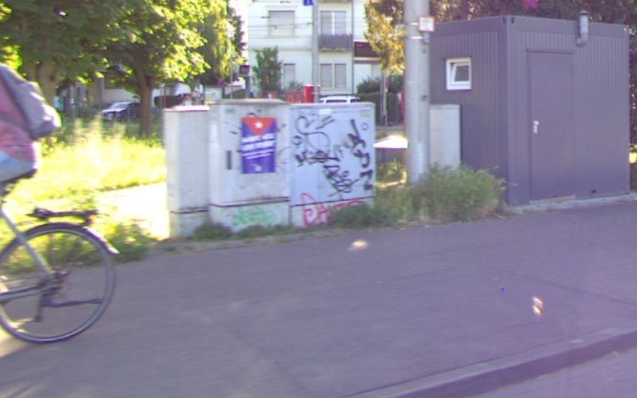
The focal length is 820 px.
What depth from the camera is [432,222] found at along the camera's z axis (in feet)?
30.9

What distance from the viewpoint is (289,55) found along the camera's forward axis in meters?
63.6

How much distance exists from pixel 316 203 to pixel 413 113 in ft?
5.80

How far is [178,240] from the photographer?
875cm

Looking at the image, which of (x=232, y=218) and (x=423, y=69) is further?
(x=423, y=69)

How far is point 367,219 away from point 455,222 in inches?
39.7

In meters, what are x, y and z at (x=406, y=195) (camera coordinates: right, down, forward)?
(1.08, -0.03, 10.13)

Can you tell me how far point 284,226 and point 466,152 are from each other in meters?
3.59

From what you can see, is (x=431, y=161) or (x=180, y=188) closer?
(x=180, y=188)

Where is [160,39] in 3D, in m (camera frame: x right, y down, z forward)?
(-4.66, -4.69, 26.16)

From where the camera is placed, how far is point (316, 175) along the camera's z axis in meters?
9.78

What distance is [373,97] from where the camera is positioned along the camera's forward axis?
1007 centimetres

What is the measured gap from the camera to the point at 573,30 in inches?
449

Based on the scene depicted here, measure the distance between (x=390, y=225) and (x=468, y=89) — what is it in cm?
312

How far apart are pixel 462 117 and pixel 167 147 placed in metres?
4.35

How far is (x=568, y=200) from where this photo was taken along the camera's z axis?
11.2m

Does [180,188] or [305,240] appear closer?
[305,240]

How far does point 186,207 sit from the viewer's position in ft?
30.9

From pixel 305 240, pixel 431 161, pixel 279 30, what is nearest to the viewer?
pixel 305 240

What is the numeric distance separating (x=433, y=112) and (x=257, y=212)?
3.56 meters

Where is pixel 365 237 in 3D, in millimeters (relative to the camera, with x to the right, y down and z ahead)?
(486, 388, 8605)

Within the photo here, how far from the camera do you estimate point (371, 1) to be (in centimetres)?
1812

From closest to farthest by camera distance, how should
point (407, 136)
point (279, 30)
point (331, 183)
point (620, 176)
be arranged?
point (331, 183) → point (407, 136) → point (620, 176) → point (279, 30)
